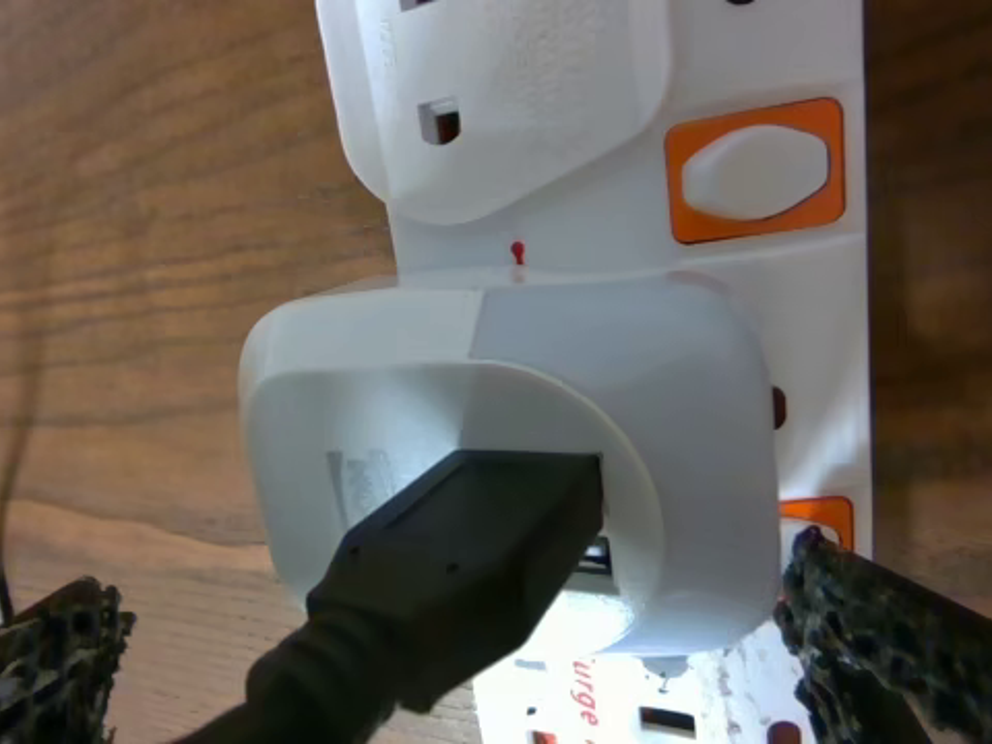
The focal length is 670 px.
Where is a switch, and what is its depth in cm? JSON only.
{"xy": [757, 172], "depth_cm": 8.4}
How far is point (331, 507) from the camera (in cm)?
8.5
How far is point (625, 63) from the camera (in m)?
0.083
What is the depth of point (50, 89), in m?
0.165
